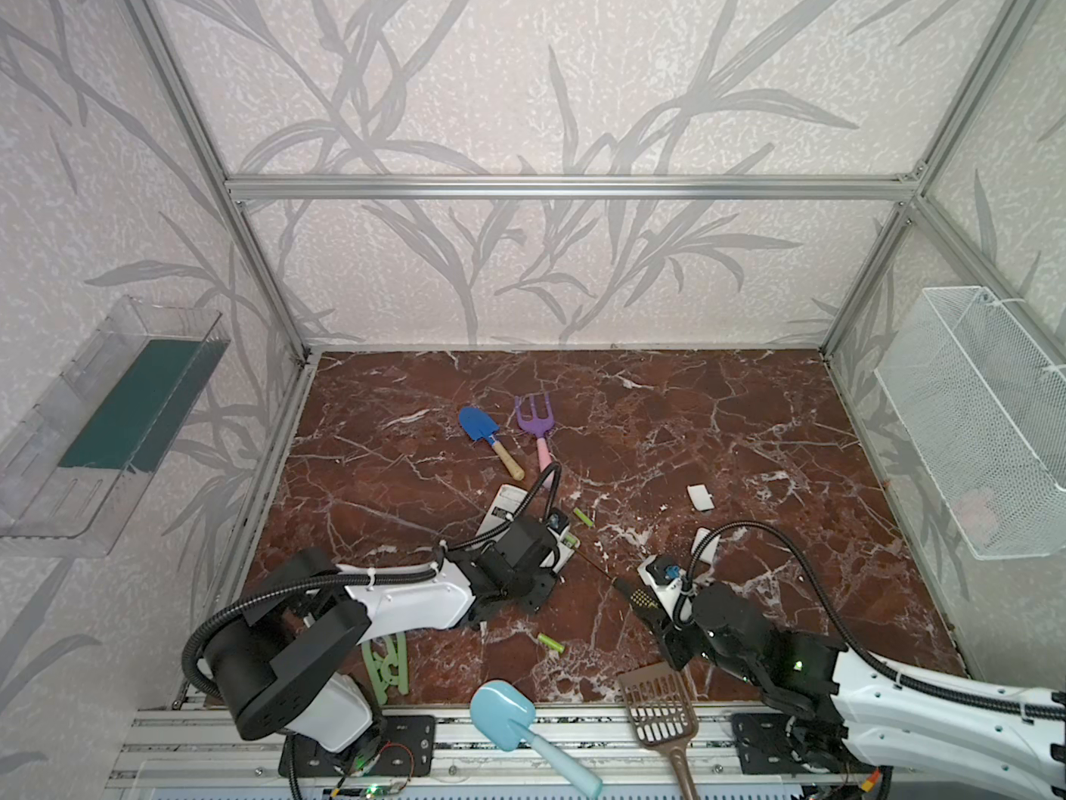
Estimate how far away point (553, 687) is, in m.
0.81
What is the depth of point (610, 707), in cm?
80.0
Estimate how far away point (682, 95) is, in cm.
88.1
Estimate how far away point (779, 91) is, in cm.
87.6
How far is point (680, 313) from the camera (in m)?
1.24
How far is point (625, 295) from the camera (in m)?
1.19
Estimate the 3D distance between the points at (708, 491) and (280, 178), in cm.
93.8
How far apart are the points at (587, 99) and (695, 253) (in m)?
0.38
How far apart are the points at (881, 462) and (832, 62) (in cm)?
73.3
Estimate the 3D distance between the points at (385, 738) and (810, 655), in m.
0.56
